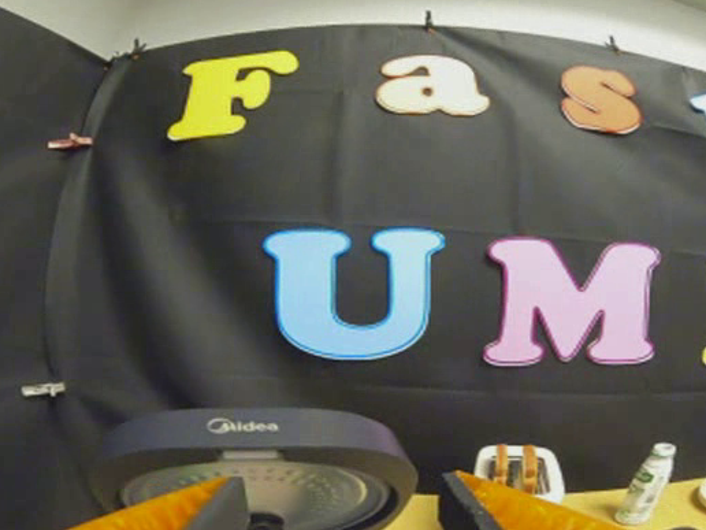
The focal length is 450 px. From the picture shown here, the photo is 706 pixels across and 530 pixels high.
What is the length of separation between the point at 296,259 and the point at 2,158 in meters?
0.722

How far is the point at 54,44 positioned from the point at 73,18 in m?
0.183

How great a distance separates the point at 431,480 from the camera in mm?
743

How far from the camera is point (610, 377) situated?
27.67 inches

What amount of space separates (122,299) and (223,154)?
411mm

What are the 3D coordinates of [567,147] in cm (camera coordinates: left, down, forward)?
(-43.6, -28.4, 79.1)

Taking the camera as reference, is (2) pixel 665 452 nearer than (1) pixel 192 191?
Yes

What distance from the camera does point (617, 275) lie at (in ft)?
2.410

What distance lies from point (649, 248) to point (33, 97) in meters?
1.400

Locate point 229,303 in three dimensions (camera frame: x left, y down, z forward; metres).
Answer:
(0.242, 0.082, 0.825)

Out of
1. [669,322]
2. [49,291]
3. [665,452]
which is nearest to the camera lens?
[665,452]

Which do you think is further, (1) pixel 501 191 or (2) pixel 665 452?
(1) pixel 501 191

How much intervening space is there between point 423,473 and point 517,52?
104.1 cm

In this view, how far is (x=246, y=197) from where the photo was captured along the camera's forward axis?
844 millimetres

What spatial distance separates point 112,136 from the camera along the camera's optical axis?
35.26 inches

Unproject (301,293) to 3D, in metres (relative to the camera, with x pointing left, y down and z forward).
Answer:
(0.097, 0.061, 0.817)

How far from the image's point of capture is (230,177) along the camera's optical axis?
85.1 cm

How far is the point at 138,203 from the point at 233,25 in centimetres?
57.8

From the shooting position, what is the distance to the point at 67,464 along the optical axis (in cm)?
82.0

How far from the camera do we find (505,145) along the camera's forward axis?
0.816 metres

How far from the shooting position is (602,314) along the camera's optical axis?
2.404ft

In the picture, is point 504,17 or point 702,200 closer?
point 702,200

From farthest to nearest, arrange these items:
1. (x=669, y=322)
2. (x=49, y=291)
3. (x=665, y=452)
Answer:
(x=49, y=291), (x=669, y=322), (x=665, y=452)
